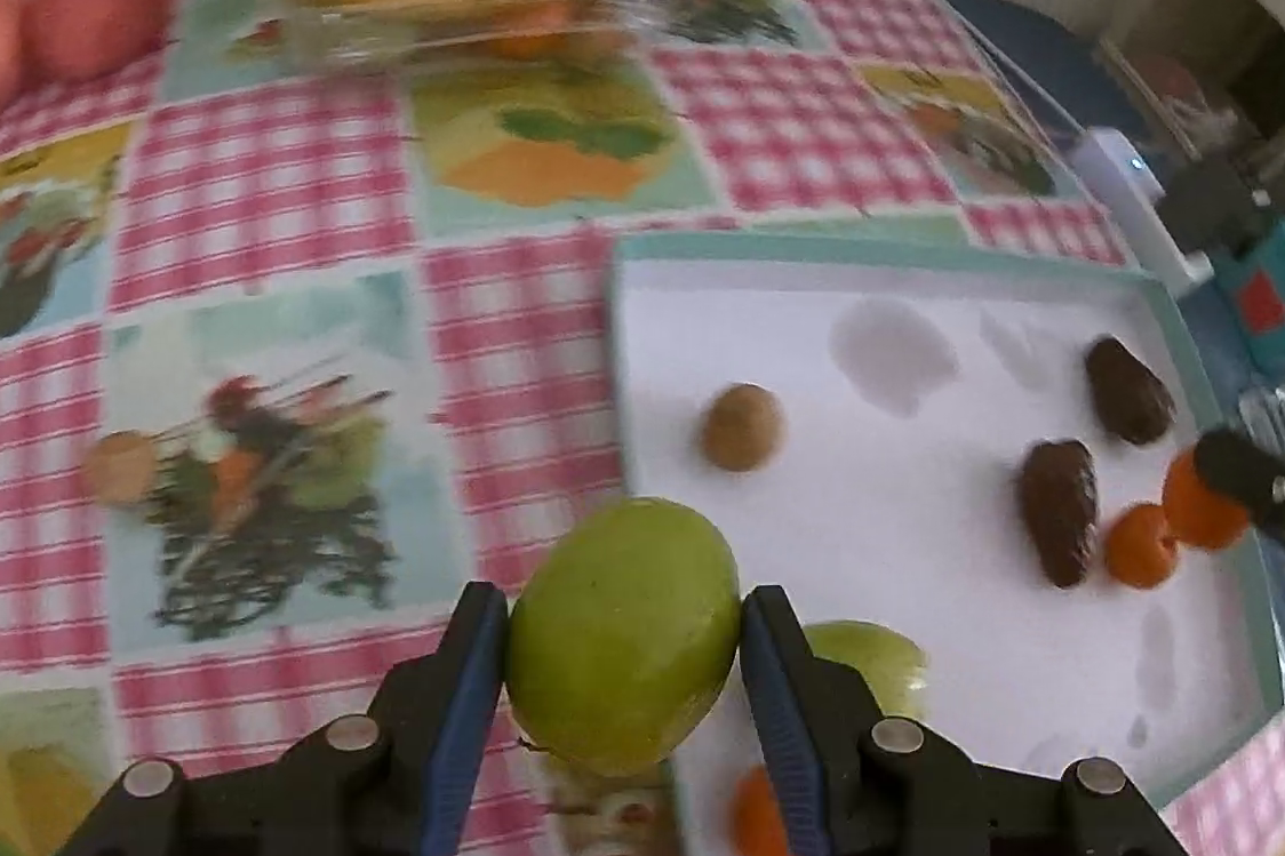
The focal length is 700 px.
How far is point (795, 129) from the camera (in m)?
0.306
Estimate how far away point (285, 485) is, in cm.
20.5
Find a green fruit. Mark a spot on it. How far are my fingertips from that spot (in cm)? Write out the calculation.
Where the fingertips would meet: at (614, 599), depth ~ 13.1 cm
Green fruit: at (625, 620), depth ~ 10.2 cm
Forward = object depth - fingertip depth = 10.2 - 13.1 = -2.9 cm
Right of the fingertips ~ 0.2 cm
Down from the fingertips ~ -0.4 cm
Total distance = sqrt(forward**2 + right**2 + down**2) = sqrt((-2.9)**2 + 0.2**2 + (-0.4)**2) = 2.9 cm
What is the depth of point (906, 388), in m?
0.256
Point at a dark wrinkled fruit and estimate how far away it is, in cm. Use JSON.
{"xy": [1133, 402], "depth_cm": 24.8}
